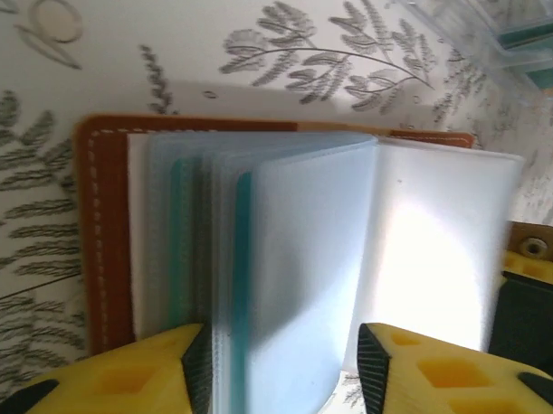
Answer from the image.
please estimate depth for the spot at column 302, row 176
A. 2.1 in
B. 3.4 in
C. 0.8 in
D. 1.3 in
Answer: B
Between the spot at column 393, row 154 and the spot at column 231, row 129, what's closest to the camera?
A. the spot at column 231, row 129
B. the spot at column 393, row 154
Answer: A
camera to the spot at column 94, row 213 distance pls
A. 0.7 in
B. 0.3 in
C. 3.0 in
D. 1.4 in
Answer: C
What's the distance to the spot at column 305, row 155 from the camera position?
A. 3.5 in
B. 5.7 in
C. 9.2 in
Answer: A
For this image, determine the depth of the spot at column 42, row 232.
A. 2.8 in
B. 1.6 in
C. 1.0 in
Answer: A
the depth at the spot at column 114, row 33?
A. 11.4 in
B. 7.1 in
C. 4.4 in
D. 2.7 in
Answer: D
